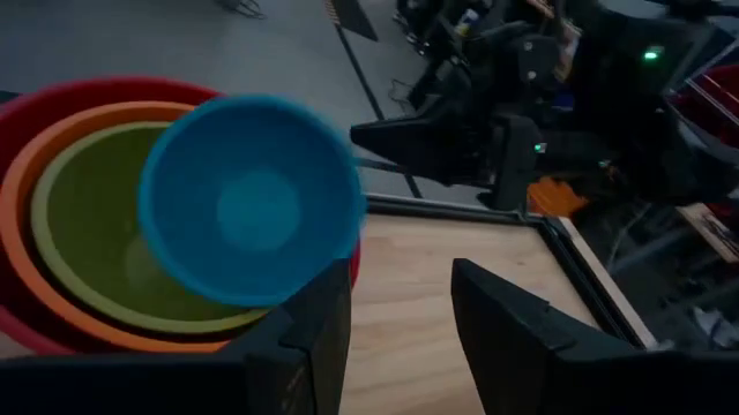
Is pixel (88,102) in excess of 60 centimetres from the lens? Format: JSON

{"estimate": false}

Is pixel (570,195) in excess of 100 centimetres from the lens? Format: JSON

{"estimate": true}

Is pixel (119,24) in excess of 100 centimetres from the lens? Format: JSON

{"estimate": true}

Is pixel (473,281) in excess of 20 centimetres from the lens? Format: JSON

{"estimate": false}

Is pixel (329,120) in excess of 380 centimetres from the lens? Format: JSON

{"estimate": false}

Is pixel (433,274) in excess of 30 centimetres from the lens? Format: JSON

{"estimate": true}

